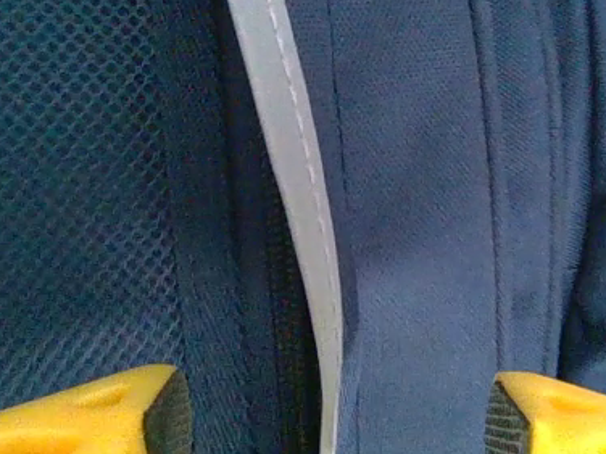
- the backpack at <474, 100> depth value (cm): 12
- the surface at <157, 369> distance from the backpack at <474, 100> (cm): 8
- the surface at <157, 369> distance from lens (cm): 9
